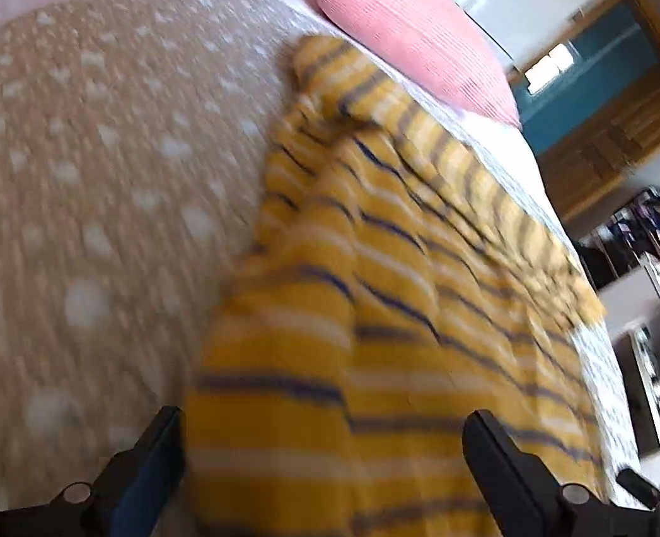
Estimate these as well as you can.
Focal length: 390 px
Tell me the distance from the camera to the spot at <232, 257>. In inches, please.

6.6

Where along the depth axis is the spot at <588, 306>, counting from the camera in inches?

14.9

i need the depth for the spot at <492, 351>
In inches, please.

9.2

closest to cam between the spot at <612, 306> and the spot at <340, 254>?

spot at <340, 254>

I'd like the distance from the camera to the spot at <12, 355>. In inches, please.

3.4

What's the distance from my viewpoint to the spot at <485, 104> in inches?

22.9

